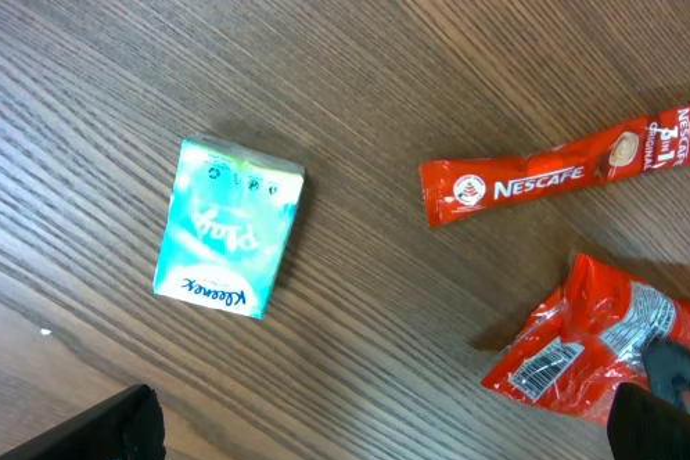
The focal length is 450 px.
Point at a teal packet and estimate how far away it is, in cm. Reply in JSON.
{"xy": [239, 184], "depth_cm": 18.6}
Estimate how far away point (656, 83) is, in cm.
22.1
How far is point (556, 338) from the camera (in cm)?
25.1
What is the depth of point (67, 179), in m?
0.203
